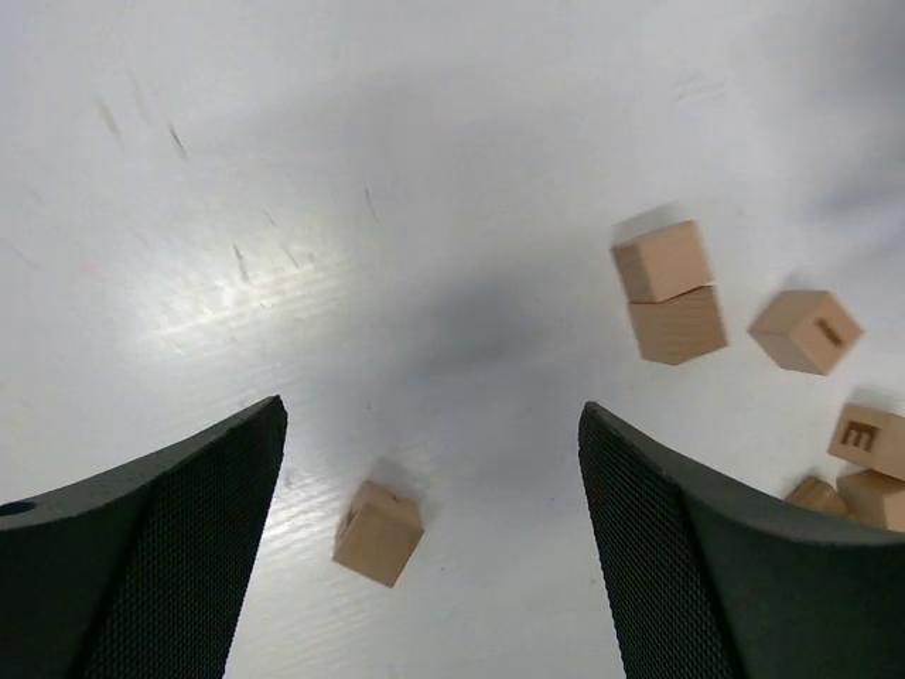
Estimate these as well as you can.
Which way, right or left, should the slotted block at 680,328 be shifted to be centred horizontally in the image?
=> Left
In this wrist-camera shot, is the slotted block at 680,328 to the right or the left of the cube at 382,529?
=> Right
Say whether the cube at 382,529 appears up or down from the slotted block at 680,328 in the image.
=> Down
